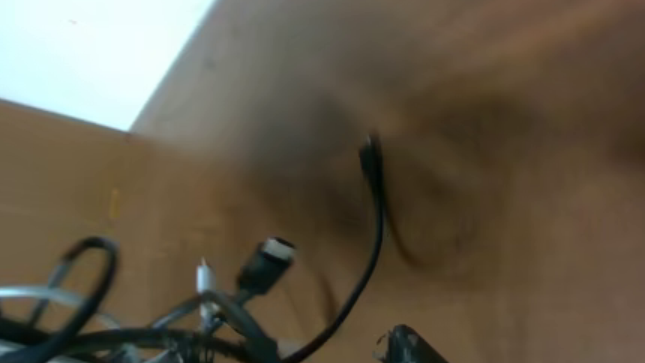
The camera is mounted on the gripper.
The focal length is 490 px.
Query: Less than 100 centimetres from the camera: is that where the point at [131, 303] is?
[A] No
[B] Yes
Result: [B] Yes
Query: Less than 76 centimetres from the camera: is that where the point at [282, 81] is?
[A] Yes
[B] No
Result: [A] Yes
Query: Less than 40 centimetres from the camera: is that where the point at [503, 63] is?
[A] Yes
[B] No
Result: [A] Yes
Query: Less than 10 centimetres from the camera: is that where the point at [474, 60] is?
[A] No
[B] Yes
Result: [A] No
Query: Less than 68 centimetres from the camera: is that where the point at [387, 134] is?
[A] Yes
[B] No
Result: [A] Yes
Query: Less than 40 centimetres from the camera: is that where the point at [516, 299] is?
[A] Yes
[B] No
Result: [A] Yes
